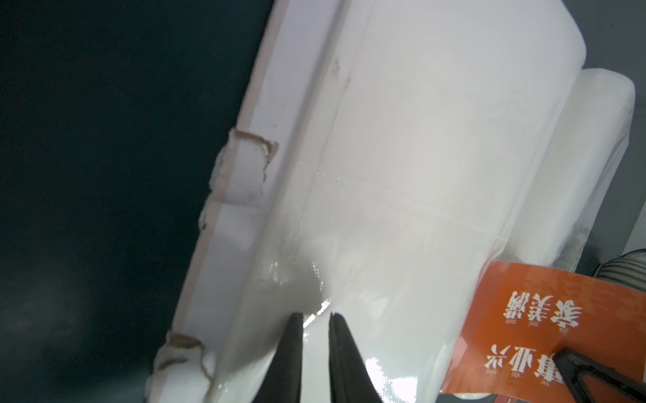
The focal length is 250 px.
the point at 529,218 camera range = 17 cm
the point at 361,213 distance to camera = 10 cm
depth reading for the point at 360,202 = 9 cm
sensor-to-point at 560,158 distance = 16 cm
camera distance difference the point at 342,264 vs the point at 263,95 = 3 cm
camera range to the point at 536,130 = 15 cm
